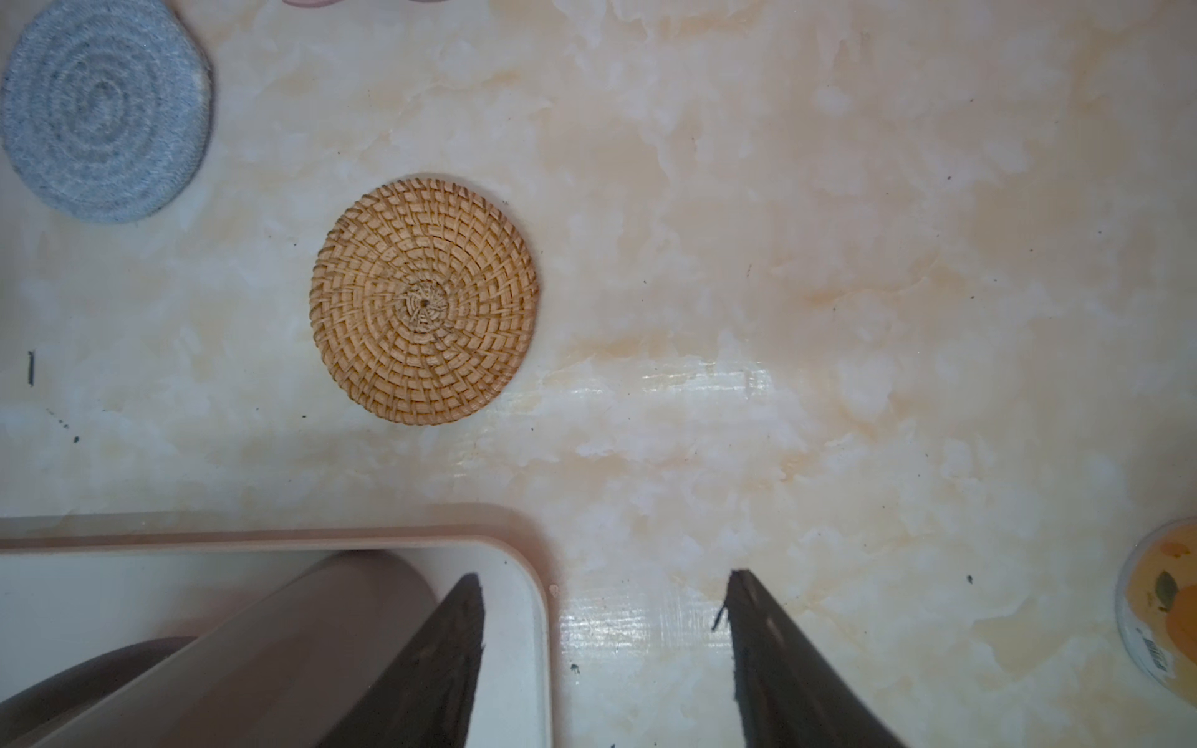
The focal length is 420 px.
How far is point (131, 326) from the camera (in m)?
0.21
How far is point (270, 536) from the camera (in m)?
0.20
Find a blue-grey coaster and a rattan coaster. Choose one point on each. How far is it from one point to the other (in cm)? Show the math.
Blue-grey coaster: pixel (106, 105), depth ≈ 20.1 cm
Rattan coaster: pixel (426, 292), depth ≈ 19.7 cm
Difference across the image ≈ 17.7 cm
Depth difference = 20.1 - 19.7 = 0.4 cm
Total distance = sqrt(difference across the image^2 + depth difference^2) = sqrt(17.7^2 + 0.4^2) = 17.7 cm
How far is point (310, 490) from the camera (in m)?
0.20
